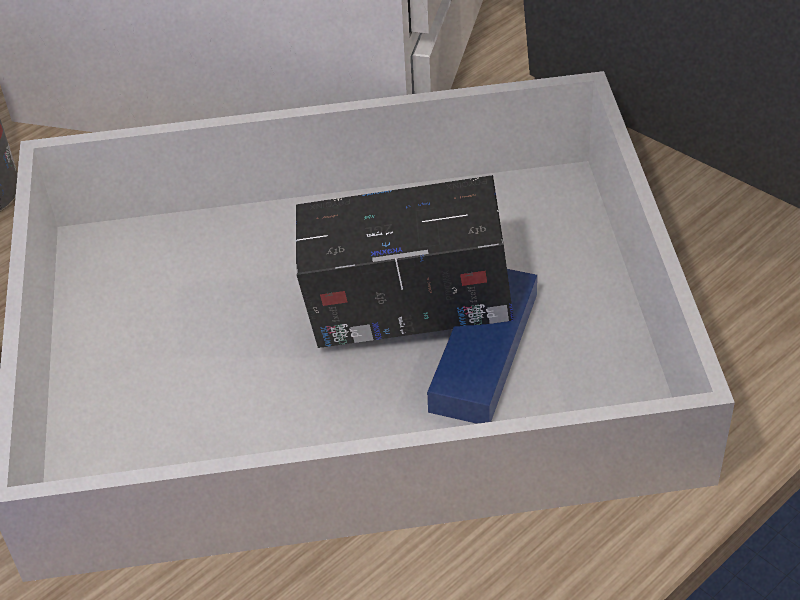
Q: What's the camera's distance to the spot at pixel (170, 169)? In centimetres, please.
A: The camera is 95 cm from the spot at pixel (170, 169).
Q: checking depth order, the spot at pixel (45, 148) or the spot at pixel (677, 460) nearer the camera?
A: It's the spot at pixel (677, 460).
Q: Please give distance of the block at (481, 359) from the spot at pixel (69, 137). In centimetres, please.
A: My estimate is 32 cm.
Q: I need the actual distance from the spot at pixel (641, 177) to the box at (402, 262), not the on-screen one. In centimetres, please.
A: I'd say 17 cm.
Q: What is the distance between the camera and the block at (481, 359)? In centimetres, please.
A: Estimated at 84 cm.
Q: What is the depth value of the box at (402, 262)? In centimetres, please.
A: 82 cm, roughly.
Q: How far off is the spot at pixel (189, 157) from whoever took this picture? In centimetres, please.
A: It's about 95 cm away.
